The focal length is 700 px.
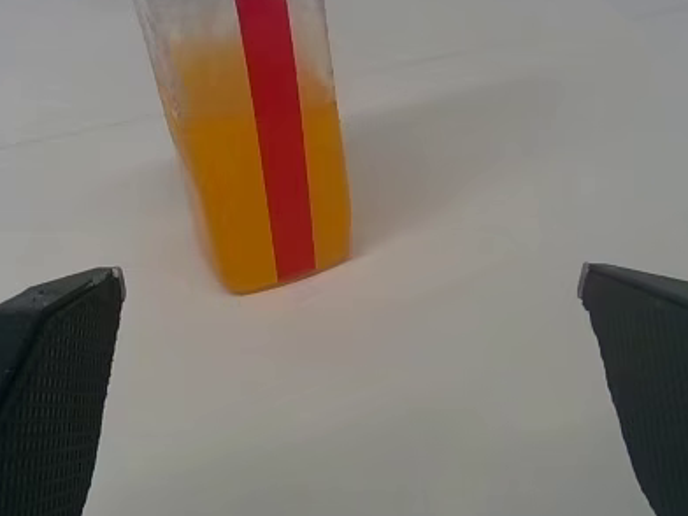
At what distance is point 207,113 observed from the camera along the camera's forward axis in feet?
0.58

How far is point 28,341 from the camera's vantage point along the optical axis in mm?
71

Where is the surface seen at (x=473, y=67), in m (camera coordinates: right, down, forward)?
(0.056, -0.083, 0.301)

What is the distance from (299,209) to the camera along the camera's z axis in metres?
0.19

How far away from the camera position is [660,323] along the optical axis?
0.09m

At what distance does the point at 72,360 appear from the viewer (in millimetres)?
80

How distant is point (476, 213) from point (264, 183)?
7.0 cm

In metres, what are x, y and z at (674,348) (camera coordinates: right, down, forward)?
(0.038, 0.010, 0.083)

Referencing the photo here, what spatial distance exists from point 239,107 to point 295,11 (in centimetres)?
2.8

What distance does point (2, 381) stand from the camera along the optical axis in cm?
6.5

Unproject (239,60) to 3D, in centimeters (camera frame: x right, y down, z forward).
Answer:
(-2.6, -4.9, 17.0)

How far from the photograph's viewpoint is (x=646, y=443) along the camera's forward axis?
0.296ft

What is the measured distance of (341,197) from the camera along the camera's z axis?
7.78 inches

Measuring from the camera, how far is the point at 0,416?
6.2 cm
